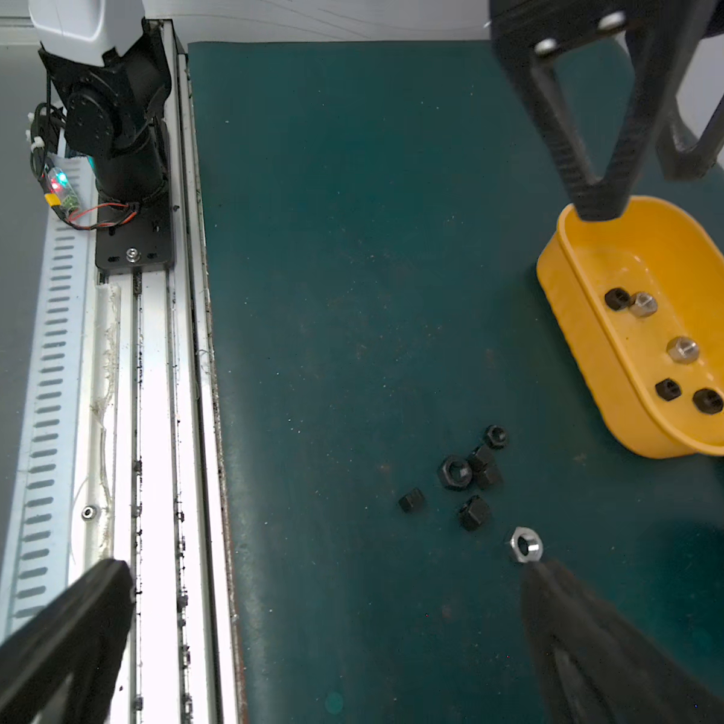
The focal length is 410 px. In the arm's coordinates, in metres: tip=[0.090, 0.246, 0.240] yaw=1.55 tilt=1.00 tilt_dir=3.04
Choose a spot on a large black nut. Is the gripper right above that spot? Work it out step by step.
Large black nut: at (413, 499)
Going straight down, the gripper lands at: (276, 601)
Error right in the image: about 0.108 m
Error up in the image: about 0.069 m
Image right, in the arm's axes = (cos(yaw), sin(yaw)) = (cos(1.55), sin(1.55)) = (0.021, 1.000)
Image up, in the arm's axes = (-sin(yaw), cos(yaw)) = (-1.000, 0.021)
Move = error right * image right + error up * image up = 0.108 * (0.021, 1.000) + 0.069 * (-1.000, 0.021) = (-0.067, 0.109) m
New position = tip + move = (0.090, 0.246) + (-0.067, 0.109) = (0.023, 0.355) m
Length of the move = sqrt((-0.067)^2 + 0.109^2) = 0.128 m
Lined up (within 0.02 m)? 0.128 >= 0.02, so no
